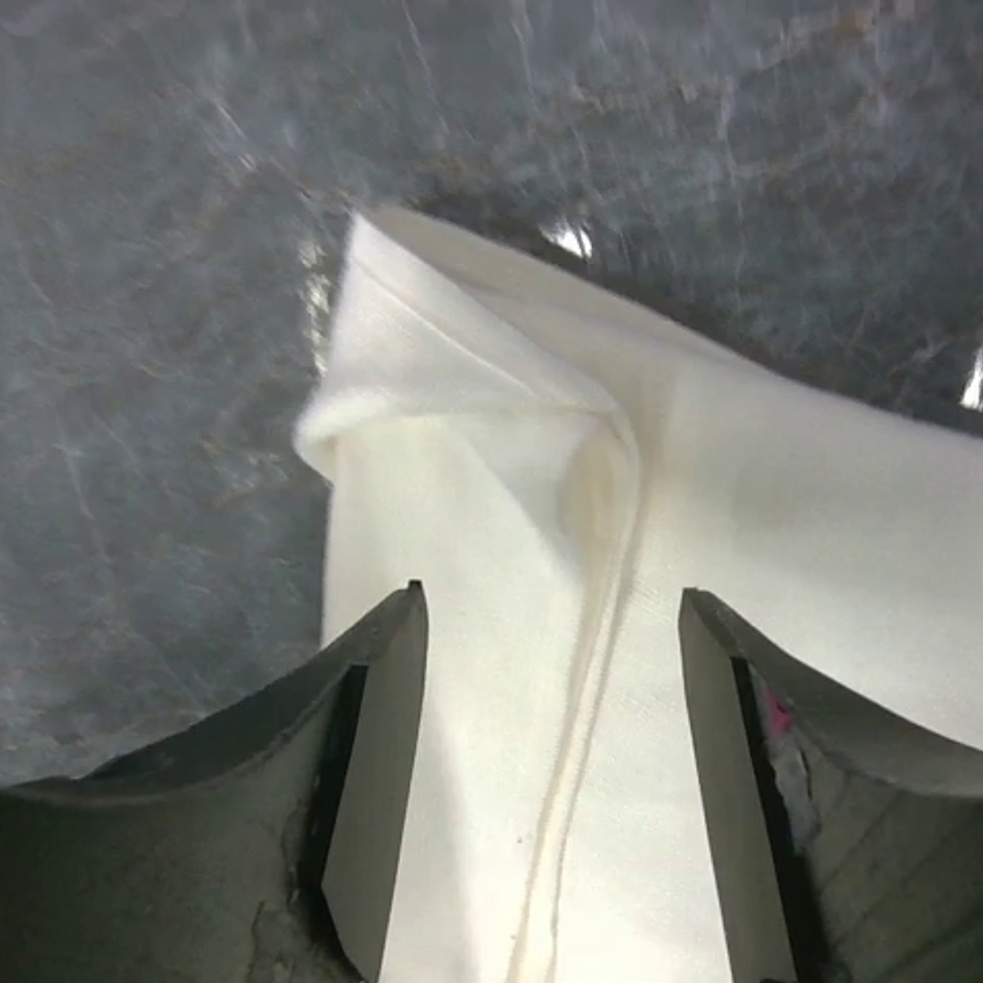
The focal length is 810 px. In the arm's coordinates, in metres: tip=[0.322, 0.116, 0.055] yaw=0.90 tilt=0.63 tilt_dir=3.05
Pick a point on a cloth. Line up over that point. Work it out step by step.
Cloth: at (532, 444)
Going straight down, the gripper lands at: (616, 533)
Offset right in the picture ~ -0.018 m
Offset up in the picture ~ 0.020 m
Picture right, in the arm's axes = (cos(yaw), sin(yaw)) = (cos(0.90), sin(0.90)) = (0.622, 0.783)
Picture up, in the arm's axes = (-sin(yaw), cos(yaw)) = (-0.783, 0.622)
Move = offset right * picture right + offset up * picture up = -0.018 * (0.622, 0.783) + 0.020 * (-0.783, 0.622) = (-0.027, -0.002) m
New position = tip + move = (0.322, 0.116) + (-0.027, -0.002) = (0.295, 0.114) m
Distance to move = sqrt((-0.027)**2 + (-0.002)**2) = 0.027 m
Lined up before moving (within 0.02 m)? 0.027 >= 0.02, so no
